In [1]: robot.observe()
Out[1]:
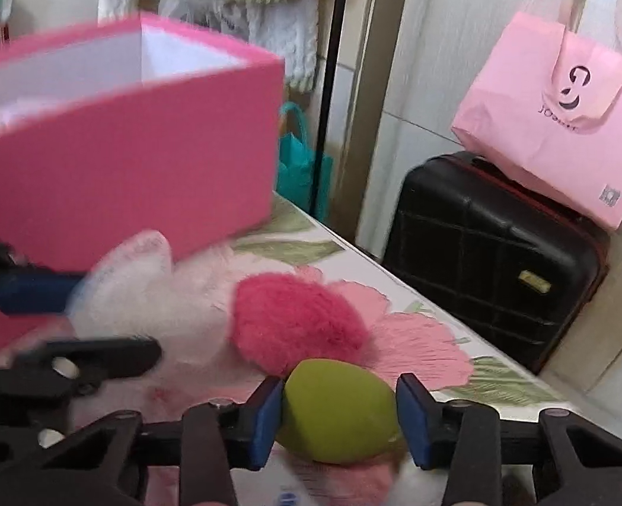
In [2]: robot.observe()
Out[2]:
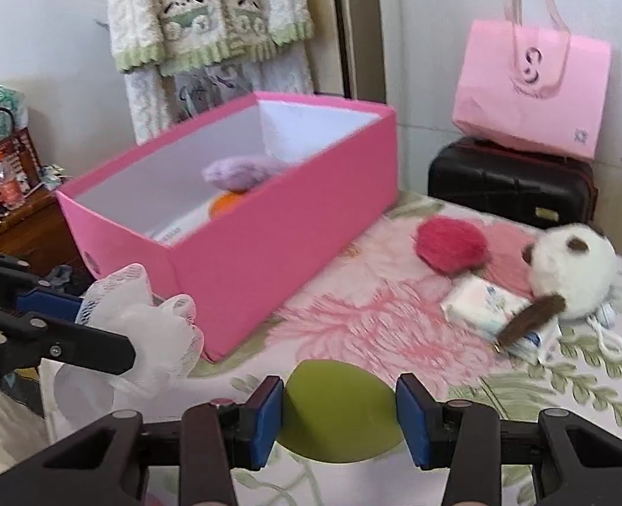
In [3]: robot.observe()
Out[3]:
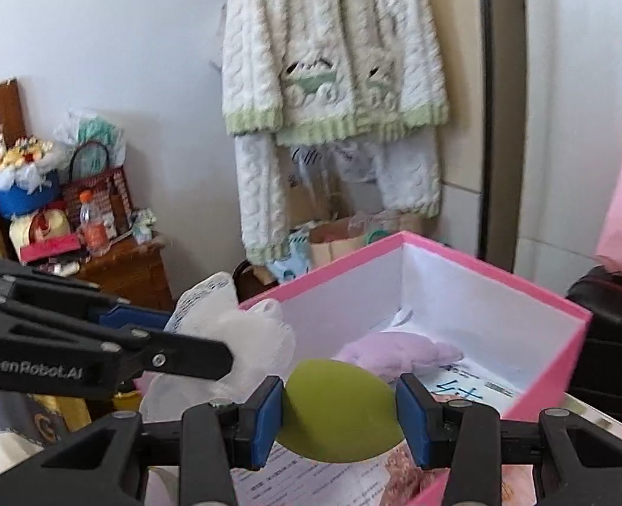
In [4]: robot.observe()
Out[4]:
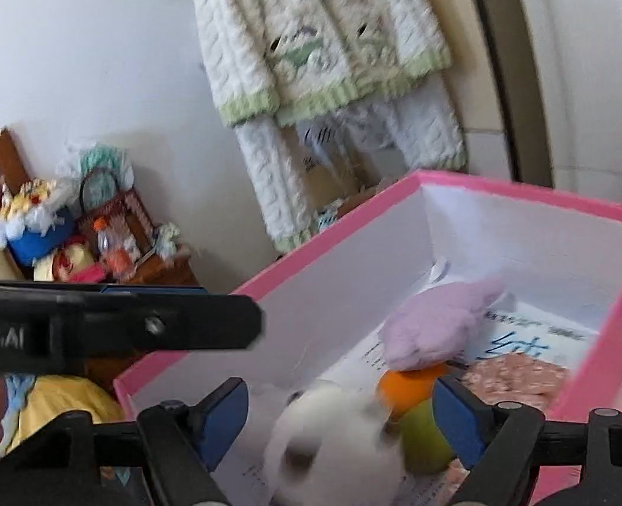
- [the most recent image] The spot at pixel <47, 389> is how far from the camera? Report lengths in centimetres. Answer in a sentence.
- It's roughly 89.0 centimetres from the lens.
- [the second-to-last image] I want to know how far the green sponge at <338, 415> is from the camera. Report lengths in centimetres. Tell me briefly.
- Around 13.2 centimetres.
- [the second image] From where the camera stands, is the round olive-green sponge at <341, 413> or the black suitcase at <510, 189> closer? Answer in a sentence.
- The nearer one is the round olive-green sponge.
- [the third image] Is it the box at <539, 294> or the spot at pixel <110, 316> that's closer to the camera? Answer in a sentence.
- The spot at pixel <110, 316> sits closer.
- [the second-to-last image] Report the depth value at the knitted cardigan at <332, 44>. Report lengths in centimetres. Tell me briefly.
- 90.4 centimetres.
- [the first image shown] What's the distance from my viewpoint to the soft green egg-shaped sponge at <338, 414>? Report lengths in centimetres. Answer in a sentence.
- The soft green egg-shaped sponge at <338, 414> sits about 13.2 centimetres away.
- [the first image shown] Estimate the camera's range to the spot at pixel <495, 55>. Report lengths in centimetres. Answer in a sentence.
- It's roughly 63.0 centimetres from the lens.
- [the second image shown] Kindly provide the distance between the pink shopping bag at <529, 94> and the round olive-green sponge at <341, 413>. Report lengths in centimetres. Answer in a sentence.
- My estimate is 86.2 centimetres.
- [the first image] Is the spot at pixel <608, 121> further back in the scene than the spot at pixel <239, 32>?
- no
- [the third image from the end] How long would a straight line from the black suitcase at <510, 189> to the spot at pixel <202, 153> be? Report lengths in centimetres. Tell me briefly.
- Straight line: 60.9 centimetres.
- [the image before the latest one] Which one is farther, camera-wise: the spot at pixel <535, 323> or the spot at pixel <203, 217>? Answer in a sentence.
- It would be the spot at pixel <203, 217>.
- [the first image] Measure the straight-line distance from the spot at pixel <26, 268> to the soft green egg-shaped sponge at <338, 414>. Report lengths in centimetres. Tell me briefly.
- ~12.0 centimetres
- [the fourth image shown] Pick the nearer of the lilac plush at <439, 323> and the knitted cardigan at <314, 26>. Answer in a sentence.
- The lilac plush is nearer.
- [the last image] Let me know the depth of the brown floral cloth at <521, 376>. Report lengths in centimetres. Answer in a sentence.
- The depth is 21.8 centimetres.
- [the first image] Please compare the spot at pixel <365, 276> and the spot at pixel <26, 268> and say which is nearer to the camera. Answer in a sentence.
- The spot at pixel <26, 268> is closest.
